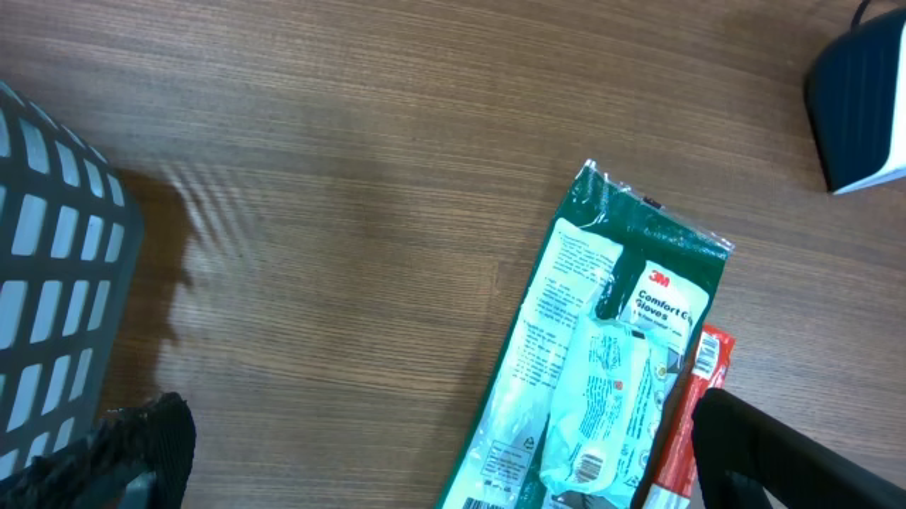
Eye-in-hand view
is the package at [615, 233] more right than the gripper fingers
yes
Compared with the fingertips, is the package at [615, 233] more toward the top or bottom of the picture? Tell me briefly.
The package at [615, 233] is nearer the top of the picture than the fingertips.
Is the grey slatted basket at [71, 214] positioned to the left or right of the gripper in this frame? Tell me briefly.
Left for the grey slatted basket at [71, 214].
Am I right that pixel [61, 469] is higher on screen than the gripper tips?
No.
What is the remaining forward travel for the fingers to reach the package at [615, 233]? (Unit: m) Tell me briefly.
About 0.230 metres.
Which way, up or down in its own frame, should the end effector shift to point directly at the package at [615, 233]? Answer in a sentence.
The gripper should go down.
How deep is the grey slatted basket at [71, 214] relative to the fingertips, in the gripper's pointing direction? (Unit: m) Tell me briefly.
0.120 metres more.
